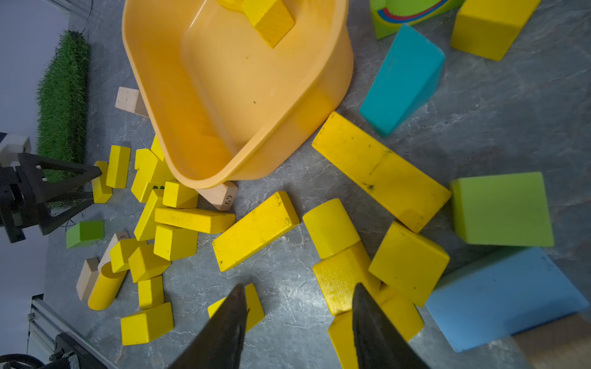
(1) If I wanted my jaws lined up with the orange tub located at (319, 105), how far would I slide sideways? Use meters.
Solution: Right: 0.014 meters
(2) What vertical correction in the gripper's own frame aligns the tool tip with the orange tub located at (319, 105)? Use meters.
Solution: Up: 0.068 meters
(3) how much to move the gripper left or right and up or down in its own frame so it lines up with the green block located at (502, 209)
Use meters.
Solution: Right: 0.093 meters / up: 0.034 meters
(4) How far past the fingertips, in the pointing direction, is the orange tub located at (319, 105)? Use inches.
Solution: 3.1 inches
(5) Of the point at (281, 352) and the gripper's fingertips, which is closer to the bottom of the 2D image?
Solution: The point at (281, 352)
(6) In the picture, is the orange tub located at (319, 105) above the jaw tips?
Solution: Yes
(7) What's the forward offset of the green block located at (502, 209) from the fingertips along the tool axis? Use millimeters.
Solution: 17 millimeters
